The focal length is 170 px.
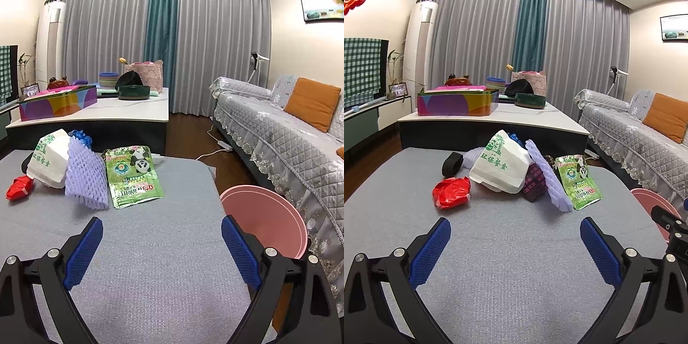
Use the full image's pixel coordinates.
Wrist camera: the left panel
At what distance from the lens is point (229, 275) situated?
18.1 cm

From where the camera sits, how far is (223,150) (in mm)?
1283

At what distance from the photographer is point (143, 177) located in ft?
1.077

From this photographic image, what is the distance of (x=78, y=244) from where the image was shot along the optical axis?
0.238 feet

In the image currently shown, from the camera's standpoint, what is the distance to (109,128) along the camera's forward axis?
0.393m

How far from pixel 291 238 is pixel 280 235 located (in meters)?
0.048

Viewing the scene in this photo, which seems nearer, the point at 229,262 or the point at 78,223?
the point at 229,262

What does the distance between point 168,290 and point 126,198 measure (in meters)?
0.176

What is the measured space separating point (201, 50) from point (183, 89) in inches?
23.74

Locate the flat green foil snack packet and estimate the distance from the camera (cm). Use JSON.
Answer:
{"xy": [133, 176], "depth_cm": 32.2}

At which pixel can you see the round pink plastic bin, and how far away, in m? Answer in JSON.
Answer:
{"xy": [265, 217], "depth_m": 0.424}

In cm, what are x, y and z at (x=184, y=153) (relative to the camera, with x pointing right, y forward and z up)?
(8.4, 116.9, 12.8)

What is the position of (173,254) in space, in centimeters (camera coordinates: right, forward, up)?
(0.4, 20.8, -11.3)

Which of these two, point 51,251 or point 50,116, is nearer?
point 51,251

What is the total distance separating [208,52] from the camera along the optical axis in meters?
1.726

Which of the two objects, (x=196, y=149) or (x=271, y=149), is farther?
(x=196, y=149)

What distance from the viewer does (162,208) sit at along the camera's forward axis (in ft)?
0.931

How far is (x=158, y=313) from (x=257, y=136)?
926 mm

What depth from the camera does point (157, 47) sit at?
164.6 cm
